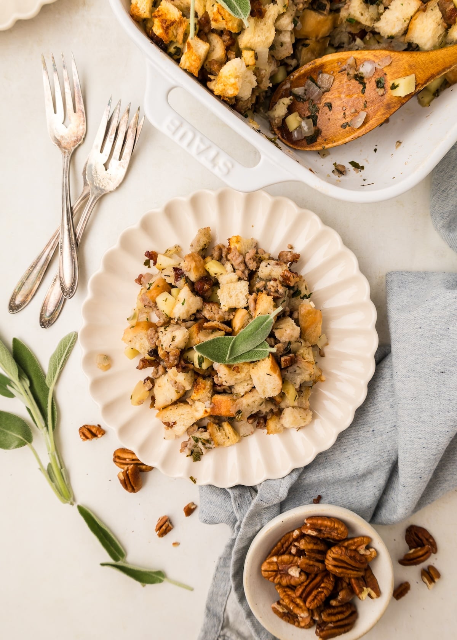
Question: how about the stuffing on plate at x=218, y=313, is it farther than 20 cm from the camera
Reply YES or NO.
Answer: YES.

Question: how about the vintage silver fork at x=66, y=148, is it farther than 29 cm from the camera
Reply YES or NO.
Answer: YES.

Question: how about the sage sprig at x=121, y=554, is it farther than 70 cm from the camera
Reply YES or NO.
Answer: NO.

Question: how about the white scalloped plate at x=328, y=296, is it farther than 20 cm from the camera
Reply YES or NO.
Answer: YES.

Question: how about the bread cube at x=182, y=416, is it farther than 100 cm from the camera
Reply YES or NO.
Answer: NO.

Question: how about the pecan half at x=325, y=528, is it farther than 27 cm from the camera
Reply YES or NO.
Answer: YES.

